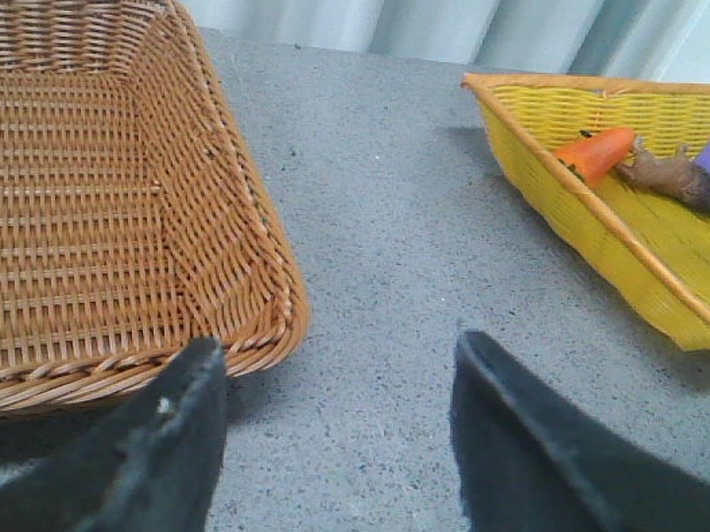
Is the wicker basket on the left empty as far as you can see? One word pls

Yes

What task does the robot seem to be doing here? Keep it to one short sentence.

It looks like it's moving items between the two containers, though the direction isn't clear.

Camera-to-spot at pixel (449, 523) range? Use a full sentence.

The photo places the spot at pixel (449, 523) at a depth of 308 mm.

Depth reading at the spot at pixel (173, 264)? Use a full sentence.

The spot at pixel (173, 264) sits 350 mm from the camera.

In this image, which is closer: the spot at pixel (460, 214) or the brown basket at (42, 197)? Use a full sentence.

The nearer to the camera, of the spot at pixel (460, 214) and the brown basket at (42, 197), is the brown basket at (42, 197).

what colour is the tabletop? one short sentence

The tabletop is a speckled grey.

